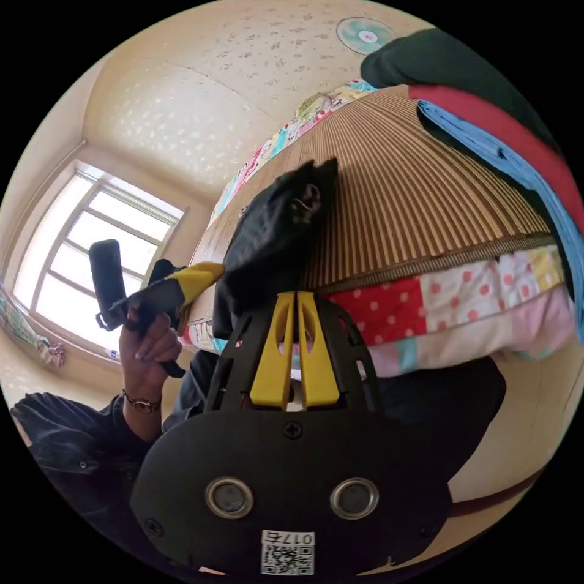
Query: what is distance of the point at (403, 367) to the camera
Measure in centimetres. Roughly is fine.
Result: 13 cm
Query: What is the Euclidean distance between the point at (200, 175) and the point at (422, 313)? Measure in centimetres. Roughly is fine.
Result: 241 cm
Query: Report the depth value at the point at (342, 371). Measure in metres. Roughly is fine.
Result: 0.07 m
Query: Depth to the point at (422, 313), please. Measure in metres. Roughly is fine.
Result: 0.13 m
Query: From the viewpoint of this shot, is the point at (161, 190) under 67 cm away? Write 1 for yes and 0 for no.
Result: 0
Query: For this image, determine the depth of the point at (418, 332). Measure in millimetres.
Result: 127 mm
